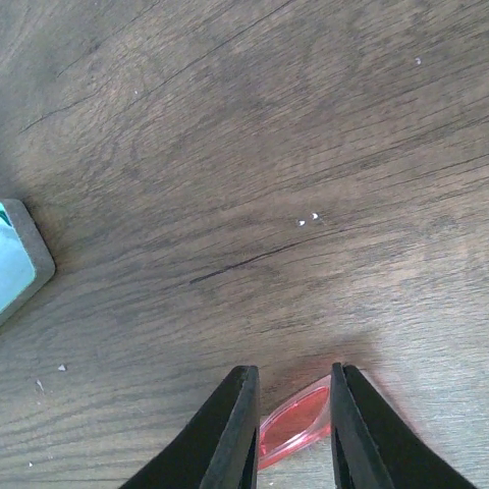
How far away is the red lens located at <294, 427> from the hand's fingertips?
It's 14.4 centimeters.

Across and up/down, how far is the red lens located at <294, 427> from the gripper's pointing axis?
It's 0.1 centimeters right and 11.5 centimeters down.

